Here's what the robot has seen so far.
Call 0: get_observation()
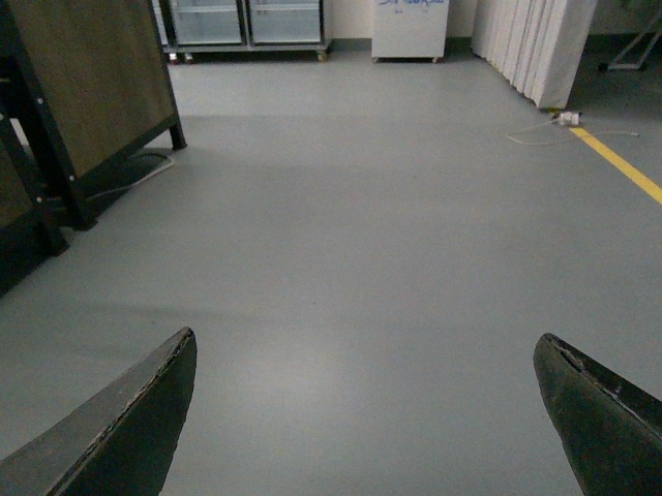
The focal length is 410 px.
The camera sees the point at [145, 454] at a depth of 3 inches.
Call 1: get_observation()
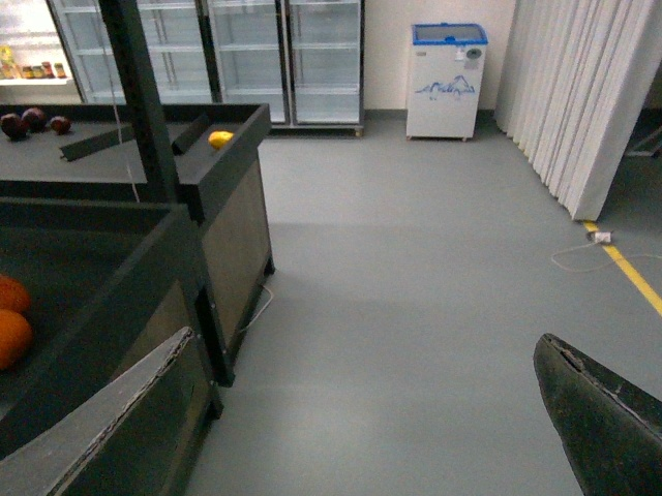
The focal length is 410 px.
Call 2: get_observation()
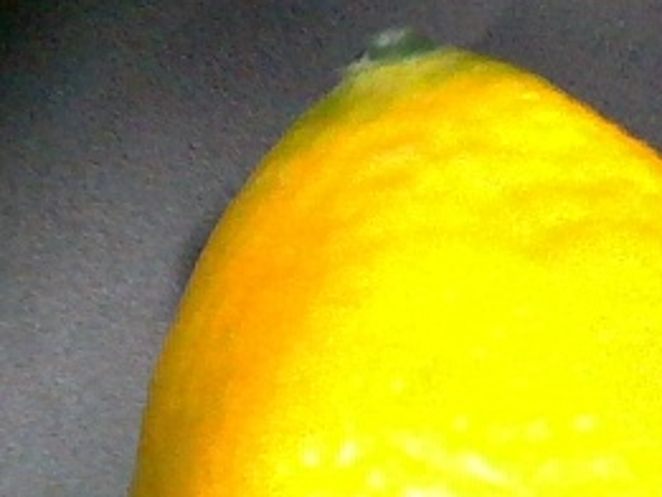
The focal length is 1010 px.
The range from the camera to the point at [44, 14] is 5 inches.
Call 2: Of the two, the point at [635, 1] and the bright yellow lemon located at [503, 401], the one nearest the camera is the bright yellow lemon located at [503, 401].
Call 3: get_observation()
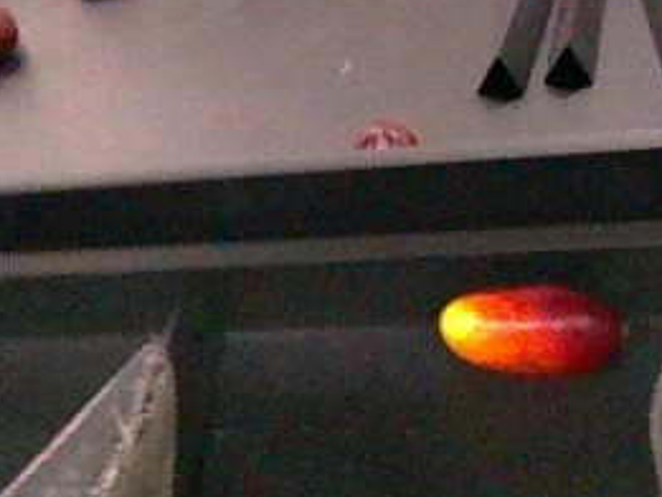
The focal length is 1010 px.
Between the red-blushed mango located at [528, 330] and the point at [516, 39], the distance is 17 inches.
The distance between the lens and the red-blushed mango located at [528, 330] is 27 inches.
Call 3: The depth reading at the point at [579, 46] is 40 inches.
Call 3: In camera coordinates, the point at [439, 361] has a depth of 29 inches.
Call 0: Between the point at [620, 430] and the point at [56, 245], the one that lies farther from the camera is the point at [56, 245].
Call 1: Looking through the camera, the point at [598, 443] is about 3 inches away.
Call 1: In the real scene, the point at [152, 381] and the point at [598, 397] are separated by 3 inches, point to point.
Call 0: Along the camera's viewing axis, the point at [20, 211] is 39 inches out.
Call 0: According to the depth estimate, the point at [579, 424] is 3 inches from the camera.
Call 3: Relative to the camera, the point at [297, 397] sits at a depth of 29 inches.
